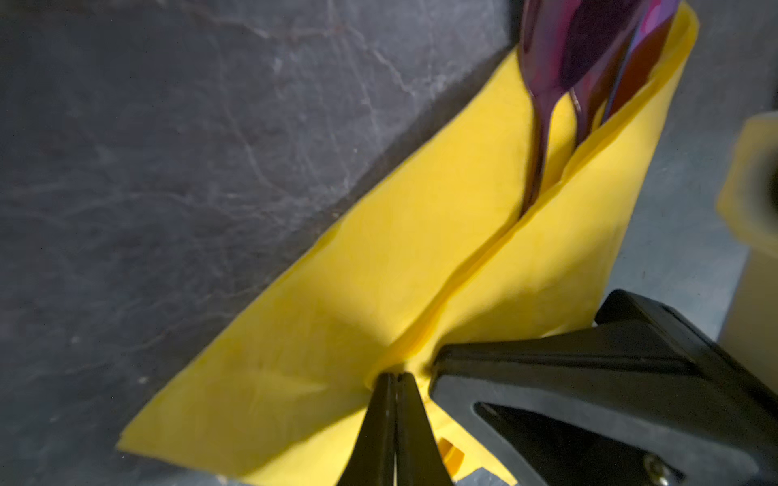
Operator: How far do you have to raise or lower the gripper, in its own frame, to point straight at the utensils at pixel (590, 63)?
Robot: up by 94 millimetres
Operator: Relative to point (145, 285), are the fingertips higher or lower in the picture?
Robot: lower
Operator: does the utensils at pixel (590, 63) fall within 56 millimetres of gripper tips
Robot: no
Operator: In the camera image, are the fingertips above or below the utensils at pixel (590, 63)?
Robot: below
